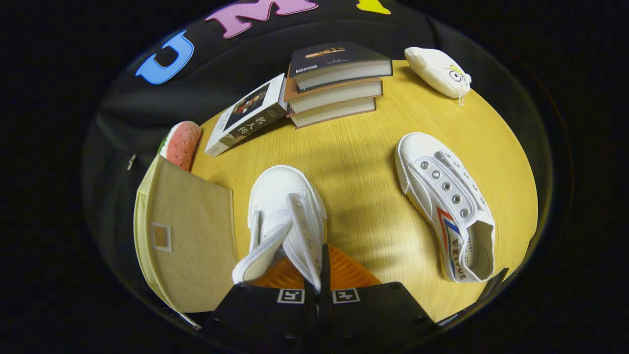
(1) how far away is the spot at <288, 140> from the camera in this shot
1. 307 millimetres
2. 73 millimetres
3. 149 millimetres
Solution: 1. 307 millimetres
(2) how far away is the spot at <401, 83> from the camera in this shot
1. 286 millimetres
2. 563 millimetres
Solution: 1. 286 millimetres
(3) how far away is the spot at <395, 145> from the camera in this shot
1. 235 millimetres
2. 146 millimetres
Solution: 1. 235 millimetres
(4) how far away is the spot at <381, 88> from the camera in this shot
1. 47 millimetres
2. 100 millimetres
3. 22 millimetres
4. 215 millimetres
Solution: 4. 215 millimetres
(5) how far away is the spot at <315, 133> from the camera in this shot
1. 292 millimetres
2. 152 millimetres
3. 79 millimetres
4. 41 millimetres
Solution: 1. 292 millimetres
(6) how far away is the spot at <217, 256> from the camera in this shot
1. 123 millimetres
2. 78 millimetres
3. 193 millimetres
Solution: 3. 193 millimetres
